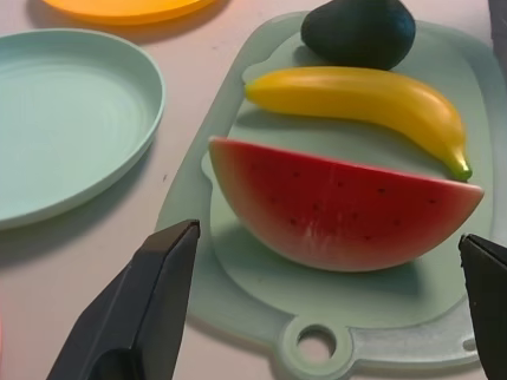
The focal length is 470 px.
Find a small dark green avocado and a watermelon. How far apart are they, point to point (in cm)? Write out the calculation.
Small dark green avocado: at (365, 28), depth ≈ 35.2 cm
Watermelon: at (342, 216), depth ≈ 22.8 cm
Offset across the image ≈ 14.7 cm
Depth offset = 35.2 - 22.8 = 12.4 cm
Distance = √(offset across the image² + depth offset²) = √(14.7² + 12.4²) = 19.2 cm
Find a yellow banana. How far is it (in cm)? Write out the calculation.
Position in the image: (381, 98)
Opposite edges: (275, 71), (464, 139)
Apparent size = √((464 - 275)² + (139 - 71)²) = 201 px
Actual size ≈ 14.0 cm
Distance = focal length × actual size / apparent size = 470 × 14.0 / 201 = 32.7 cm
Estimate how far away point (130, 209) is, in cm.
29.2
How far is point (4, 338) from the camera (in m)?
0.238
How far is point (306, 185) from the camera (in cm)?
22.3
